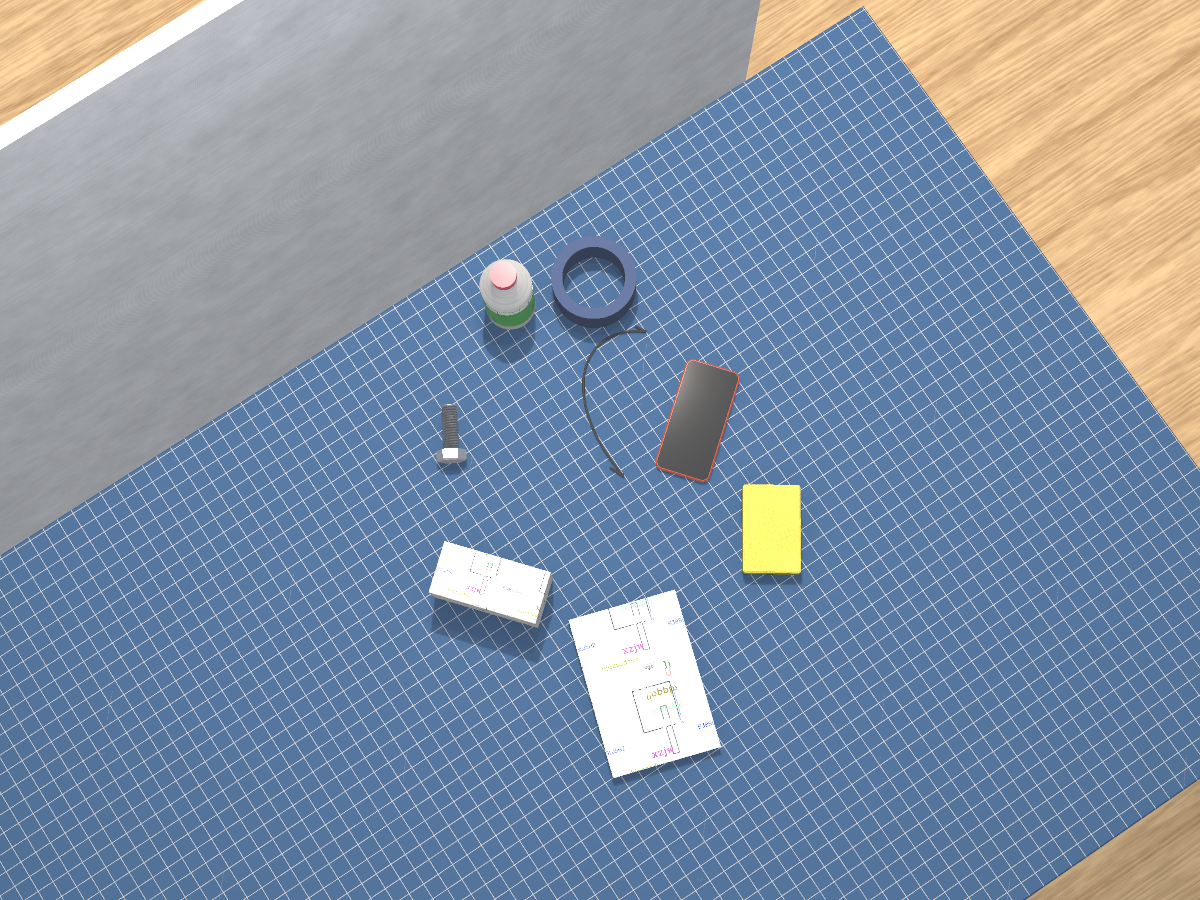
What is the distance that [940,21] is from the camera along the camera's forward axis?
10.080 ft

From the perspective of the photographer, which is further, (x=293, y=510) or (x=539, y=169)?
(x=539, y=169)

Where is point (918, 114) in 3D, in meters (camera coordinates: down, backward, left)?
(-0.419, -2.220, -0.398)

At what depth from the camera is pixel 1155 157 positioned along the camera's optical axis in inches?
119.21

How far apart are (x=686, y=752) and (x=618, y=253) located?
0.600 meters

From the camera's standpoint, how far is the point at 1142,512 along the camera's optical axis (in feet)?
7.004

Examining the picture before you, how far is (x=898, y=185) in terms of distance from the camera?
7.236 ft

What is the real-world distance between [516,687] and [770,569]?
13.07 inches

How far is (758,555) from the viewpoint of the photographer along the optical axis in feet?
6.913

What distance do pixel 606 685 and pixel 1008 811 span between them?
0.492 m

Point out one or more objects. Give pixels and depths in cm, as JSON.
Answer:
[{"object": "bolt", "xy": [450, 437], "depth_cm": 213.5}, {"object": "box", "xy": [491, 584], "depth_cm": 205.6}]

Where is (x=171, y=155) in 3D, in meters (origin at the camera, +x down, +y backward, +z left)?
(-0.319, -1.928, 0.465)

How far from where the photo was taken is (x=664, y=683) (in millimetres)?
2092

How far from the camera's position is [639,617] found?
6.908 feet

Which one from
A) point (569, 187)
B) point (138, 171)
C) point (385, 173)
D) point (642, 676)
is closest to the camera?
point (138, 171)

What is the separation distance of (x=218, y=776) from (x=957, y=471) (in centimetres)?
95.3

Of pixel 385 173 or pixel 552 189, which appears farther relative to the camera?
pixel 552 189

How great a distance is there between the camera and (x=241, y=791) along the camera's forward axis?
209.2 cm
